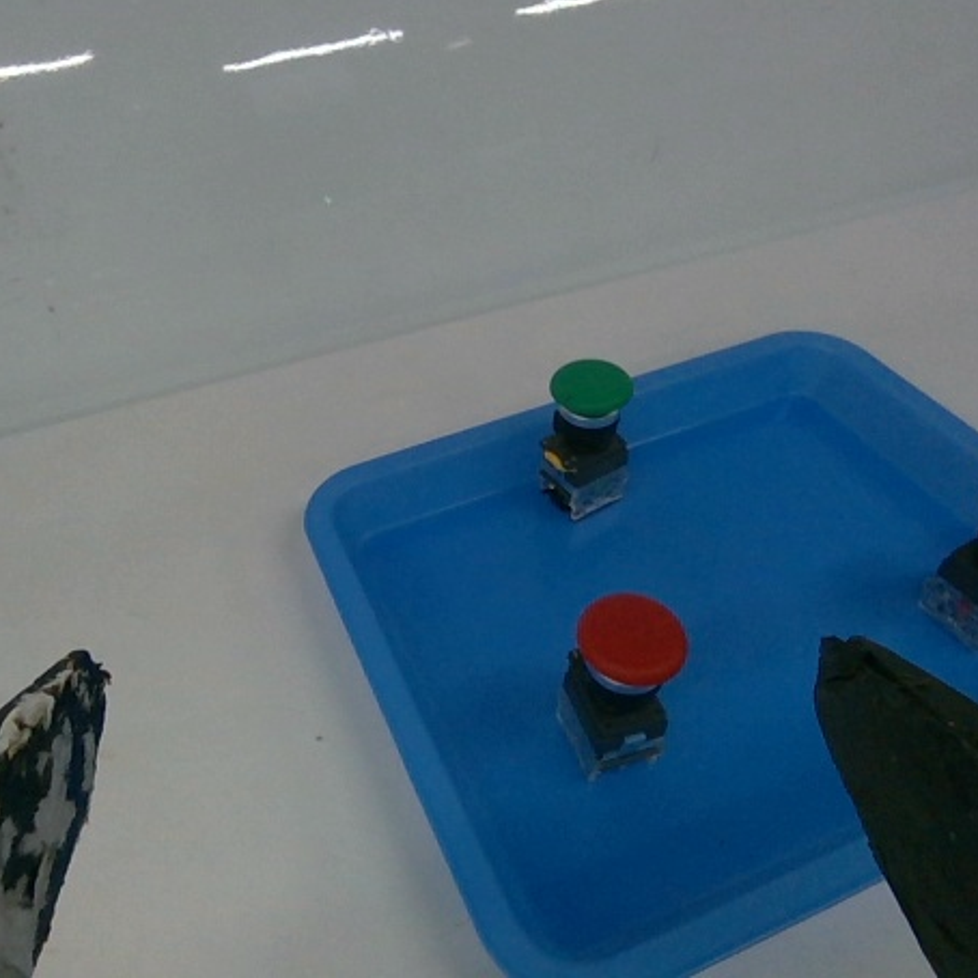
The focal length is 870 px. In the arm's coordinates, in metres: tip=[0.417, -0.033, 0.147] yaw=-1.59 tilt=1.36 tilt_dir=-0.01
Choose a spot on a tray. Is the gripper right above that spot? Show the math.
Tray: at (804, 487)
Going straight down, the gripper lands: below the picture
Gap right in the picture: about 0.188 m
Gap up in the picture: about 0.264 m
Picture right, in the arm's axes = (cos(yaw), sin(yaw)) = (cos(-1.59), sin(-1.59)) = (-0.019, -1.000)
Picture up, in the arm's axes = (-sin(yaw), cos(yaw)) = (1.000, -0.019)
Move = gap right * picture right + gap up * picture up = 0.188 * (-0.019, -1.000) + 0.264 * (1.000, -0.019) = (0.260, -0.193) m
New position = tip + move = (0.417, -0.033) + (0.260, -0.193) = (0.677, -0.226) m
Length of the move = sqrt(0.260^2 + (-0.193)^2) = 0.324 m
Lined up (within 0.02 m)? 0.324 >= 0.02, so no
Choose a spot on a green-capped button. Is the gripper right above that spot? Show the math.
Green-capped button: at (589, 386)
Going straight down, the gripper lands: below the picture
Gap right in the picture: about 0.072 m
Gap up in the picture: about 0.262 m
Picture right, in the arm's axes = (cos(yaw), sin(yaw)) = (cos(-1.59), sin(-1.59)) = (-0.019, -1.000)
Picture up, in the arm's axes = (-sin(yaw), cos(yaw)) = (1.000, -0.019)
Move = gap right * picture right + gap up * picture up = 0.072 * (-0.019, -1.000) + 0.262 * (1.000, -0.019) = (0.261, -0.077) m
New position = tip + move = (0.417, -0.033) + (0.261, -0.077) = (0.678, -0.110) m
Length of the move = sqrt(0.261^2 + (-0.077)^2) = 0.272 m
Lined up (within 0.02 m)? 0.272 >= 0.02, so no
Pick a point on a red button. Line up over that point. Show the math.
Red button: at (632, 638)
Going straight down, the gripper lands: below the picture
Gap right in the picture: about 0.063 m
Gap up in the picture: about 0.123 m
Picture right, in the arm's axes = (cos(yaw), sin(yaw)) = (cos(-1.59), sin(-1.59)) = (-0.019, -1.000)
Picture up, in the arm's axes = (-sin(yaw), cos(yaw)) = (1.000, -0.019)
Move = gap right * picture right + gap up * picture up = 0.063 * (-0.019, -1.000) + 0.123 * (1.000, -0.019) = (0.122, -0.065) m
New position = tip + move = (0.417, -0.033) + (0.122, -0.065) = (0.539, -0.098) m
Length of the move = sqrt(0.122^2 + (-0.065)^2) = 0.138 m
Lined up before the move (within 0.02 m)? 0.138 >= 0.02, so no
